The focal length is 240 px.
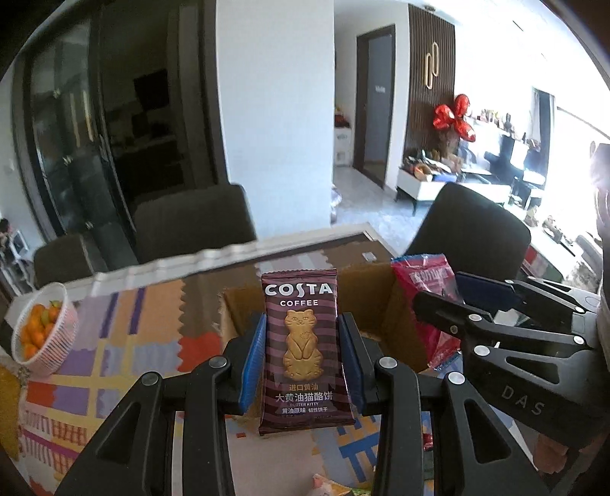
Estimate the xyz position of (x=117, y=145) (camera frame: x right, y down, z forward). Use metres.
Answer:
(-2.714, -1.683, 2.335)

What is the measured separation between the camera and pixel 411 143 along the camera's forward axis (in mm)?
2068

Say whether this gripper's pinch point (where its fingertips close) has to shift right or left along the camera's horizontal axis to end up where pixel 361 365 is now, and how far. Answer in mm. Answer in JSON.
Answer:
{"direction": "right", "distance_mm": 22}

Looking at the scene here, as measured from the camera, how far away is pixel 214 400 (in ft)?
0.193

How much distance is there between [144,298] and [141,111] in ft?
11.026

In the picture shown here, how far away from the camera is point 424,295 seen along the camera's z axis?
0.126 meters

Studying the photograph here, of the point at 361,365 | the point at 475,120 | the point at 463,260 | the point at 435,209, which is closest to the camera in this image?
the point at 361,365

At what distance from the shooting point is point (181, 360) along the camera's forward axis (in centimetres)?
32.9

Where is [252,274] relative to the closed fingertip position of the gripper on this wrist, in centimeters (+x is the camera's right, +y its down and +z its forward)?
(-10.6, -0.2, 36.3)

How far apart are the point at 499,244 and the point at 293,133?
107.8 centimetres

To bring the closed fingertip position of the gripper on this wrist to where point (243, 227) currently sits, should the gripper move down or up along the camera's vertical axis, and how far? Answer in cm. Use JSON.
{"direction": "up", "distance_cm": 12.6}

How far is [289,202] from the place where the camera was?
4.533 feet

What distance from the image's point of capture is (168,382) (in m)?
0.068

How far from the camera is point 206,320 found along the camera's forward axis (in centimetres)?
39.7

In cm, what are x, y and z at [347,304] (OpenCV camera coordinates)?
(6.3, 6.2, 31.5)

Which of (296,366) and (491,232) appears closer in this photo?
(296,366)

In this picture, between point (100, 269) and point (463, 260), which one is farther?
point (100, 269)

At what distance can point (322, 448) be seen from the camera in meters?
0.231

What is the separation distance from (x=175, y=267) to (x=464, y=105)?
2.930 metres

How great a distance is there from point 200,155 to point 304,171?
0.627 metres

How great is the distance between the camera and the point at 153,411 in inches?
1.96

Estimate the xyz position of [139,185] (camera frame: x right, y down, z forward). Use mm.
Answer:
(-2277, -1037, 2595)

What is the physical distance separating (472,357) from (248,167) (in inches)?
50.35

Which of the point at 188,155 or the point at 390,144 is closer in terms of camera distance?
the point at 188,155

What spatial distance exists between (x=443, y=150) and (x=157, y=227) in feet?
8.905

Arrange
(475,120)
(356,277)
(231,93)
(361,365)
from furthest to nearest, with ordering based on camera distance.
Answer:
(475,120) → (231,93) → (356,277) → (361,365)

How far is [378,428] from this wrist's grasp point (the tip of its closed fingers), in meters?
0.251
